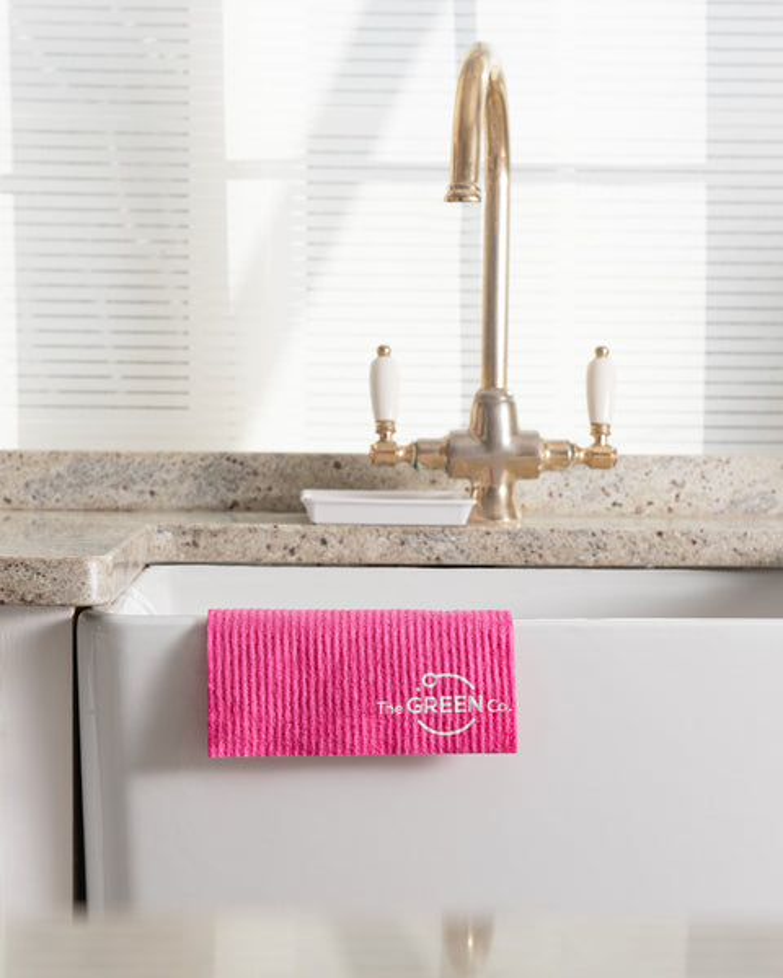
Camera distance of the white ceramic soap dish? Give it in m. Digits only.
1.20
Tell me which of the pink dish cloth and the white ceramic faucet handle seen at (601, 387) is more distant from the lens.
white ceramic faucet handle
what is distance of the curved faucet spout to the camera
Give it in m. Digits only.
1.27
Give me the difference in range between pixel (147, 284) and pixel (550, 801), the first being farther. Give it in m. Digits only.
0.36
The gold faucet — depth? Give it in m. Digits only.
1.27
